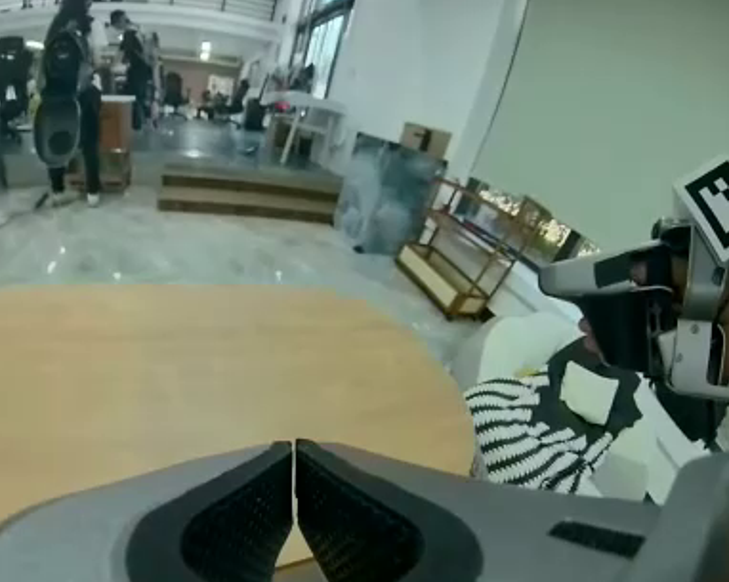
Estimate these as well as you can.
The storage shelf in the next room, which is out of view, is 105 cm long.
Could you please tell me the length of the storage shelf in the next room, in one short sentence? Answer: The storage shelf in the next room is 105 cm long.
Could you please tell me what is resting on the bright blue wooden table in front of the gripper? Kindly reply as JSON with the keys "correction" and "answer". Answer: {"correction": "The table is a light tan wood colour, not bright blue.", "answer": "Nothing can be seen resting on it."}
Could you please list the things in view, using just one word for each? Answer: Table, gripper, steps, cart, people, box, marker, wall, floor, chair
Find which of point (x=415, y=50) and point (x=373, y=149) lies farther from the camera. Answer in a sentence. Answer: Out of point (x=415, y=50) and point (x=373, y=149), the one further from the camera is point (x=415, y=50).
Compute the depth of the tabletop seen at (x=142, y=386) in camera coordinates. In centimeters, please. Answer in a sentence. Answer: From where the picture was taken, the tabletop seen at (x=142, y=386) is about 30 cm away.
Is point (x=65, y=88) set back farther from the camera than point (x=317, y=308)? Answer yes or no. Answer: yes
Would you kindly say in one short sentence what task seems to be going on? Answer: No clear task is under way yet, as the closed gripper is simply held over a bare table.
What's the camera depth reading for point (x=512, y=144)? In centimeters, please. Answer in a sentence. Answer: The distance between the lens and point (x=512, y=144) is 191 cm.
